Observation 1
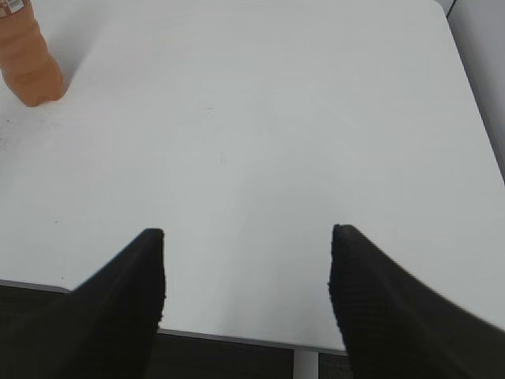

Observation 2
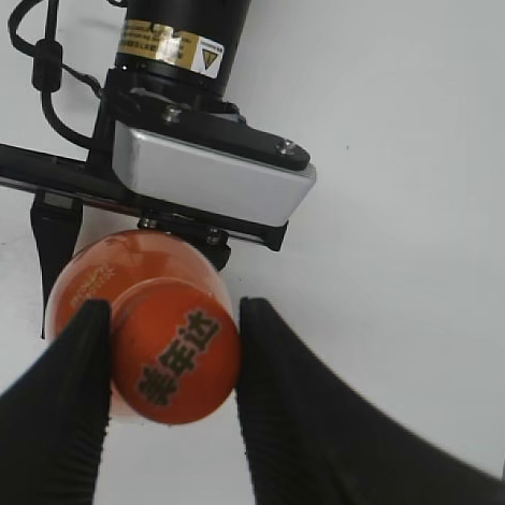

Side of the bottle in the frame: left.
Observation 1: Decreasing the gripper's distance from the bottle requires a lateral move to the left.
